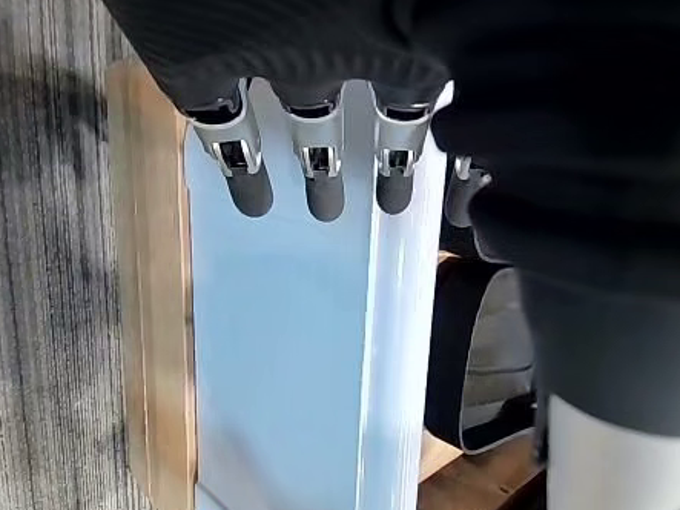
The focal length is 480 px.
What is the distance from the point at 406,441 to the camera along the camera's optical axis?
24.4 centimetres

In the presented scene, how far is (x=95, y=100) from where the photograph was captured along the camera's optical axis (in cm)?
63.1

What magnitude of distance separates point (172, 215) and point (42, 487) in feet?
1.375

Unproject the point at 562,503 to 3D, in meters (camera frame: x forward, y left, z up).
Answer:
(0.069, -0.034, -0.038)

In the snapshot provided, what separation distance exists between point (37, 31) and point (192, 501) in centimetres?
56.3

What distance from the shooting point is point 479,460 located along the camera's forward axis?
0.449 m

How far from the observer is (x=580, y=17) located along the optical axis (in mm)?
50

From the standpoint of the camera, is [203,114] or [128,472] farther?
[128,472]

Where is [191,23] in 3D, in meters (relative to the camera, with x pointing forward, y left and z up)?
(0.082, 0.023, 0.036)

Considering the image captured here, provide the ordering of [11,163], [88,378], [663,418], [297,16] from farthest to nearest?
[88,378], [11,163], [297,16], [663,418]

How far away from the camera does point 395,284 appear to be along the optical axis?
234 millimetres

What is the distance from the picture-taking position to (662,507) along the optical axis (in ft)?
0.192

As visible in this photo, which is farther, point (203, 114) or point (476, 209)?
point (203, 114)

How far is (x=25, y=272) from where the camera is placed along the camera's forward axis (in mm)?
590

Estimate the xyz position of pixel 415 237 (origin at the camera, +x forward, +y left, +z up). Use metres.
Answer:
(0.226, -0.035, 0.008)

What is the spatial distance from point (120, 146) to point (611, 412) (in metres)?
0.646

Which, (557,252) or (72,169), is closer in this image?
(557,252)

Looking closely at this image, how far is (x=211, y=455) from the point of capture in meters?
0.491

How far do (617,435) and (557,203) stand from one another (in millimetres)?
31

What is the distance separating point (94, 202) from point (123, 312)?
146 millimetres

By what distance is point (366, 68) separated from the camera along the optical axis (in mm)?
92

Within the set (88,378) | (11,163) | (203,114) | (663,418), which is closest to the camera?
(663,418)

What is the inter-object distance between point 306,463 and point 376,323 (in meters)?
0.149
